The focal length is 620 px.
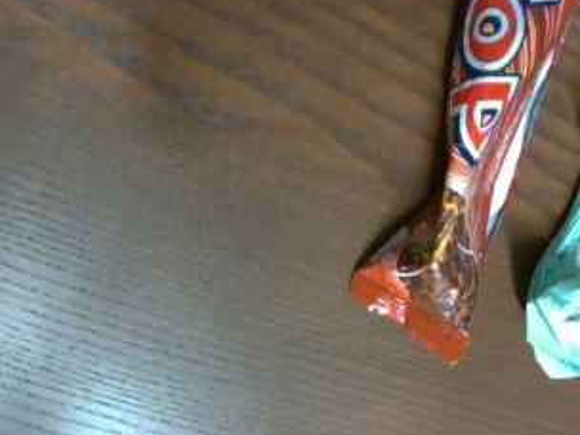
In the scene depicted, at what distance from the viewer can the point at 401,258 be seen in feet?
0.791

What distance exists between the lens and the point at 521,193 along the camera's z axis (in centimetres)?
26.6

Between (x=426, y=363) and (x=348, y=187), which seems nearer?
(x=348, y=187)

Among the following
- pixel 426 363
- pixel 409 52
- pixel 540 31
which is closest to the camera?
pixel 540 31

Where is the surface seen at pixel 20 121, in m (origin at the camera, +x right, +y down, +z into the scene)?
(-0.098, -0.035, 0.223)

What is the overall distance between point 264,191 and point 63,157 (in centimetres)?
7.6

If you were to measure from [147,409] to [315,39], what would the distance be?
0.533 feet

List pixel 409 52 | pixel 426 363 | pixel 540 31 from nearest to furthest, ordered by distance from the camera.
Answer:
pixel 540 31
pixel 409 52
pixel 426 363

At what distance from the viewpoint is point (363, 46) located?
0.794 ft

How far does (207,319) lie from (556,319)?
0.450 feet

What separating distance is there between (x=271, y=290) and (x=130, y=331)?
0.192ft

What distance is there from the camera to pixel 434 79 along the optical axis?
25.0 centimetres

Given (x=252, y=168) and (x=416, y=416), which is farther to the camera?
(x=416, y=416)

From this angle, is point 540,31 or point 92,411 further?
point 92,411

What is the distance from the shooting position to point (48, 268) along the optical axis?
0.769ft

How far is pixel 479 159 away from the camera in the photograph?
0.735ft

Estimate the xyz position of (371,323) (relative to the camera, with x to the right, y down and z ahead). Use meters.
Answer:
(0.034, 0.045, 0.264)

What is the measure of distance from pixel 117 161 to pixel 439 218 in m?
0.121

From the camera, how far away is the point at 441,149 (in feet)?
0.840

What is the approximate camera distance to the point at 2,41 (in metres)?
0.217

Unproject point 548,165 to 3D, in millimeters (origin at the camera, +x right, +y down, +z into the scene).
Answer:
(110, -22, 266)

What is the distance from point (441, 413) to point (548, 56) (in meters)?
0.158

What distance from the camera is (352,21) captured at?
9.42 inches
